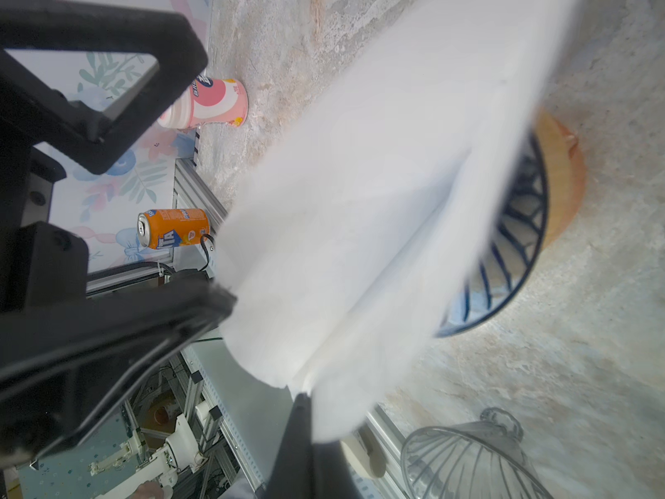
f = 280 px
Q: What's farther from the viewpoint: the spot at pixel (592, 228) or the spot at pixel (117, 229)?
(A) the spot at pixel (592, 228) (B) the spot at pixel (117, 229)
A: (B)
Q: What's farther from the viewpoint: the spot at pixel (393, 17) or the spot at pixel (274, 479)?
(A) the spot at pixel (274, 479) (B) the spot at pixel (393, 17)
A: (B)
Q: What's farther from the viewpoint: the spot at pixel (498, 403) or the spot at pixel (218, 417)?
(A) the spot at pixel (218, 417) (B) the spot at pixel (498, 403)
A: (A)
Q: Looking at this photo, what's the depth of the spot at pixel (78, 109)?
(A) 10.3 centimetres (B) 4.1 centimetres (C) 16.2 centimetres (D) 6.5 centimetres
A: (A)
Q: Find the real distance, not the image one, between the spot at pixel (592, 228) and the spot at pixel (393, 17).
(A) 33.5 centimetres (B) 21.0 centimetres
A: (B)
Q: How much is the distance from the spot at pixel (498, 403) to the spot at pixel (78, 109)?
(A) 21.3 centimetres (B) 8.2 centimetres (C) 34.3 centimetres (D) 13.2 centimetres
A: (C)
